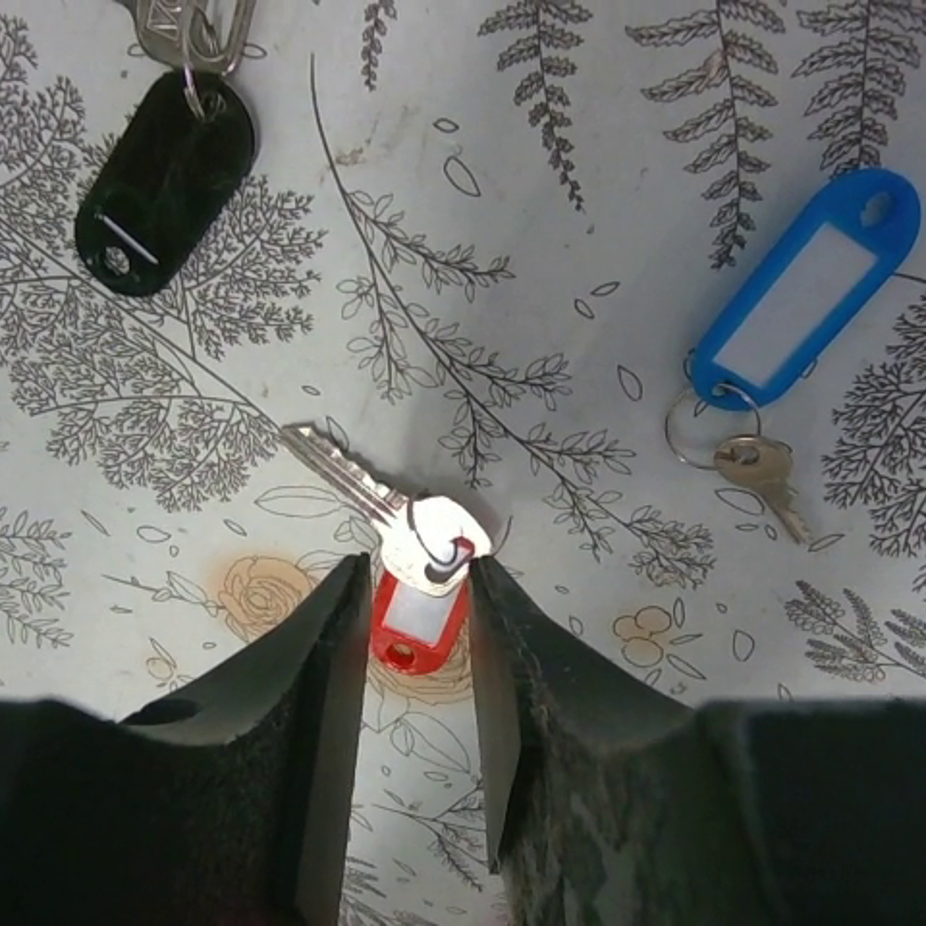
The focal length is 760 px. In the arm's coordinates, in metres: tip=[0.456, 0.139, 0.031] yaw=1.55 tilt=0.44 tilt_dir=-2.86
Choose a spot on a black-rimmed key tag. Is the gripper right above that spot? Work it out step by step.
Black-rimmed key tag: pixel (178, 164)
Where the gripper would land: (434, 515)
Offset right in the picture ≈ -0.049 m
Offset up in the picture ≈ 0.073 m
Picture right, in the arm's axes = (cos(yaw), sin(yaw)) = (cos(1.55), sin(1.55)) = (0.021, 1.000)
Picture up, in the arm's axes = (-sin(yaw), cos(yaw)) = (-1.000, 0.021)
Move = offset right * picture right + offset up * picture up = -0.049 * (0.021, 1.000) + 0.073 * (-1.000, 0.021) = (-0.074, -0.047) m
New position = tip + move = (0.456, 0.139) + (-0.074, -0.047) = (0.382, 0.092) m
Length of the move = sqrt((-0.074)^2 + (-0.047)^2) = 0.088 m
Lined up (within 0.02 m)? 0.088 >= 0.02, so no
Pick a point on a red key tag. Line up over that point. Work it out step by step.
Red key tag: pixel (419, 626)
Where the gripper would land: (434, 515)
Offset right in the picture ≈ -0.004 m
Offset up in the picture ≈ -0.032 m
Picture right, in the arm's axes = (cos(yaw), sin(yaw)) = (cos(1.55), sin(1.55)) = (0.021, 1.000)
Picture up, in the arm's axes = (-sin(yaw), cos(yaw)) = (-1.000, 0.021)
Move = offset right * picture right + offset up * picture up = -0.004 * (0.021, 1.000) + (-0.032) * (-1.000, 0.021) = (0.032, -0.005) m
New position = tip + move = (0.456, 0.139) + (0.032, -0.005) = (0.488, 0.134) m
Length of the move = sqrt(0.032^2 + (-0.005)^2) = 0.032 m
Lined up before moving (within 0.02 m)? 0.032 >= 0.02, so no
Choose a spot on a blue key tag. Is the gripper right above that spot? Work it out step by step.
Blue key tag: pixel (851, 236)
Where the gripper would land: (434, 515)
Offset right in the picture ≈ 0.073 m
Offset up in the picture ≈ 0.062 m
Picture right, in the arm's axes = (cos(yaw), sin(yaw)) = (cos(1.55), sin(1.55)) = (0.021, 1.000)
Picture up, in the arm's axes = (-sin(yaw), cos(yaw)) = (-1.000, 0.021)
Move = offset right * picture right + offset up * picture up = 0.073 * (0.021, 1.000) + 0.062 * (-1.000, 0.021) = (-0.060, 0.074) m
New position = tip + move = (0.456, 0.139) + (-0.060, 0.074) = (0.396, 0.213) m
Length of the move = sqrt((-0.060)^2 + 0.074^2) = 0.095 m
Lined up (within 0.02 m)? 0.095 >= 0.02, so no
